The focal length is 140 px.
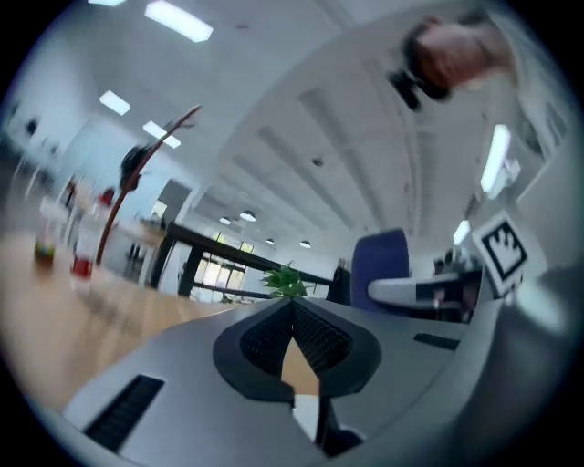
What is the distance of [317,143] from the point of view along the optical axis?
8.453 feet

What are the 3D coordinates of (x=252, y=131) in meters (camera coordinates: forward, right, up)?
(2.676, -0.879, 2.274)

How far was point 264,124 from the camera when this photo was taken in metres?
2.459

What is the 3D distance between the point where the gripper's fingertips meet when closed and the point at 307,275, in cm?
104.3

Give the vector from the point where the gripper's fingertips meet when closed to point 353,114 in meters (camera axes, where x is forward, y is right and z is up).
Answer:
(1.660, 1.033, 2.010)

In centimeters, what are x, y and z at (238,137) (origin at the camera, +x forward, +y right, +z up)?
(286.2, -127.6, 230.5)

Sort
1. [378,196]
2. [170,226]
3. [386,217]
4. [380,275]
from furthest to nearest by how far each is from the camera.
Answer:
[386,217] > [378,196] > [170,226] > [380,275]

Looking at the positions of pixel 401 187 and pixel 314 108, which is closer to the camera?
pixel 314 108

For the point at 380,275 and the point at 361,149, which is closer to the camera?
the point at 380,275

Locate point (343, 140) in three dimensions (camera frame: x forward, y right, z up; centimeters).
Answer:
(229.7, 101.9, 178.4)

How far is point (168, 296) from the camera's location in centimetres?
37.3

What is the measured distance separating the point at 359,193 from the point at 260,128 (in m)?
2.960

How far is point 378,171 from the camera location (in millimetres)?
2637

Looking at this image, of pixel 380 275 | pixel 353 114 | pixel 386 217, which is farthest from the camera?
pixel 386 217

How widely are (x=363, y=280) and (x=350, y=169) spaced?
3340mm

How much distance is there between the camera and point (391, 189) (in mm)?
2887

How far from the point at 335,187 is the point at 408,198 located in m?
1.941

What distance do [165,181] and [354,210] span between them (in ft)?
20.691

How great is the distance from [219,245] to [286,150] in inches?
121.25

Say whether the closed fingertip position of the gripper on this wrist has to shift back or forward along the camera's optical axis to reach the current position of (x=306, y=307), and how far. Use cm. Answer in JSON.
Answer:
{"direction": "back", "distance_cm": 2.2}

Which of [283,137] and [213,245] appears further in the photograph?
[283,137]

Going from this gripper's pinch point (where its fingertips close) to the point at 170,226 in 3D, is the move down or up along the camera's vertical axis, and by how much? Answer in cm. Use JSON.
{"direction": "up", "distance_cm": 7.6}

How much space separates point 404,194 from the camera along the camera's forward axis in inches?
110.40

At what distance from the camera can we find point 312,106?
6.104ft

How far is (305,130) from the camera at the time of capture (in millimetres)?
2382

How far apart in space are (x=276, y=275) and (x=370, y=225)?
5.219 metres

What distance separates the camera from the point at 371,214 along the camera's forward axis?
4.143m
